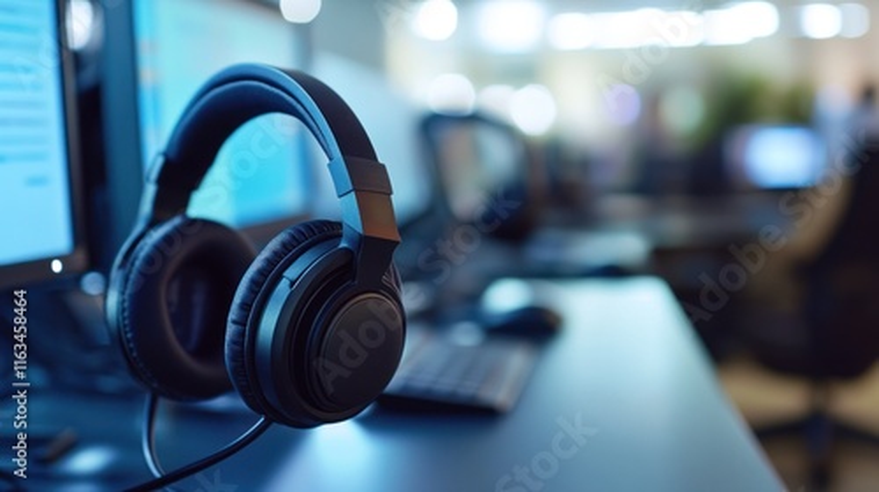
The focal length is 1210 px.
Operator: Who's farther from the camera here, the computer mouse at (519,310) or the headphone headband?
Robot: computer mouse
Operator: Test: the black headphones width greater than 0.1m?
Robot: Yep
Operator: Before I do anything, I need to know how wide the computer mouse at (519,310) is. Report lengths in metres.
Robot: 0.054
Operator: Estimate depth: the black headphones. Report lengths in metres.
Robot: 0.683
